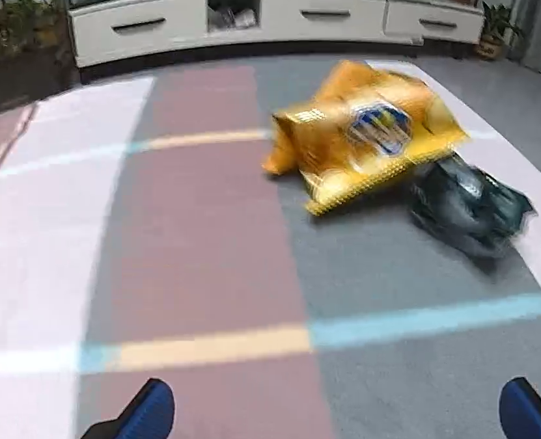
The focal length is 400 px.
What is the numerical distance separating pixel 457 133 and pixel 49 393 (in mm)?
289

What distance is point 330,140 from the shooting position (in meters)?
0.26

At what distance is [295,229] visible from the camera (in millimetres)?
253

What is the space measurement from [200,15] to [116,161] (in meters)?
1.54

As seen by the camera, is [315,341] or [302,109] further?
[302,109]

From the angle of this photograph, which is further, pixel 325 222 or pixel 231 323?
pixel 325 222

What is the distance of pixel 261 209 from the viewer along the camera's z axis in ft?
0.88

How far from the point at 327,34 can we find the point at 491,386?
1876 mm

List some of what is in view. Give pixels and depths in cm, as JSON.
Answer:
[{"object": "dark green snack bag", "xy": [472, 210], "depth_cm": 21.6}, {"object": "white TV cabinet", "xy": [272, 18], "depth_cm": 166.8}, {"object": "striped table cover", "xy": [221, 267], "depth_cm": 23.0}, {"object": "yellow snack bag", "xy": [363, 138], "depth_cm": 25.4}]

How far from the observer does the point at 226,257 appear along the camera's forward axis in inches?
9.28

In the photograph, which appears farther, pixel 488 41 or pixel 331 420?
pixel 488 41

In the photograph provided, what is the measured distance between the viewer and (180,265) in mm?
231

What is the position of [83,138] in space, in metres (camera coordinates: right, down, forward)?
(-0.187, -0.084, 0.360)

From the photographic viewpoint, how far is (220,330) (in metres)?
0.20

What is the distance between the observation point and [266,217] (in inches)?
10.33

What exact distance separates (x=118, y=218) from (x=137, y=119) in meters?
0.16

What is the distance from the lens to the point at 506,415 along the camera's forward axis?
88 millimetres

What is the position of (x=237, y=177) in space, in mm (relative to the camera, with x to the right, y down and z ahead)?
(-25, -31, 298)
